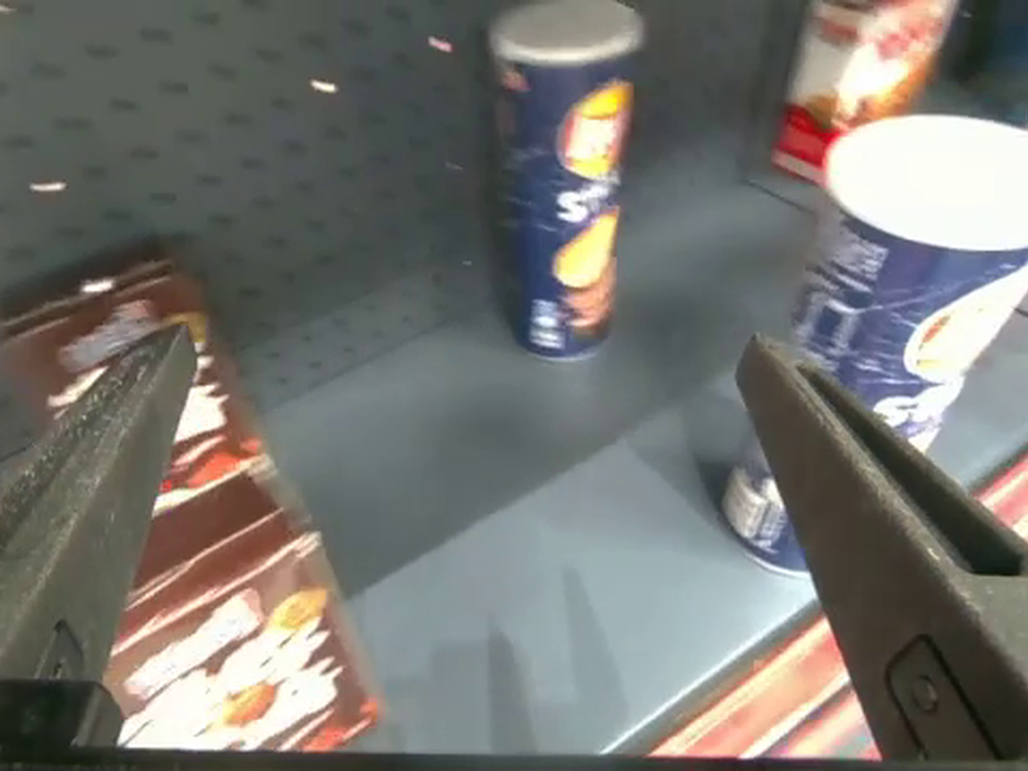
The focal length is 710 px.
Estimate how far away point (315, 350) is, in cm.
47.2
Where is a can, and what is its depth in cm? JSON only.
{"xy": [960, 191], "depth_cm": 22.4}
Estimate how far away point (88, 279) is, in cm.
35.1
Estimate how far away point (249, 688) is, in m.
0.246
